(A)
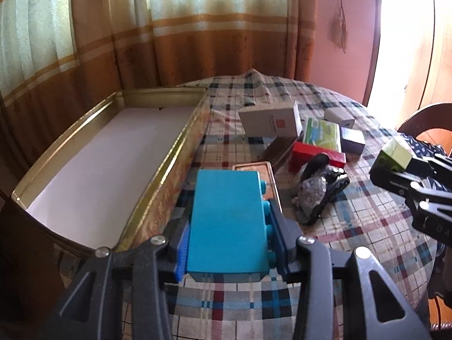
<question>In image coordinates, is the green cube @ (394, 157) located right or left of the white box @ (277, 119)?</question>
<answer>right</answer>
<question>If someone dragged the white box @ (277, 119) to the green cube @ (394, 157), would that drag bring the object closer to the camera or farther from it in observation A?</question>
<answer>closer</answer>
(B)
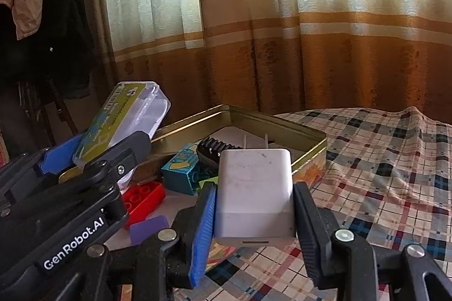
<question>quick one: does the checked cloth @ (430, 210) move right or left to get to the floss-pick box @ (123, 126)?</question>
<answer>left</answer>
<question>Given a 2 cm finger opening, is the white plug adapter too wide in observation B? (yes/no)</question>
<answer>Yes.</answer>
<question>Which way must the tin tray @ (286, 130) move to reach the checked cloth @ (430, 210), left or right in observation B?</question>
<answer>right</answer>
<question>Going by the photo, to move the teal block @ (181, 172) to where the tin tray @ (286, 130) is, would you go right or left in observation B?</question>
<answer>right</answer>
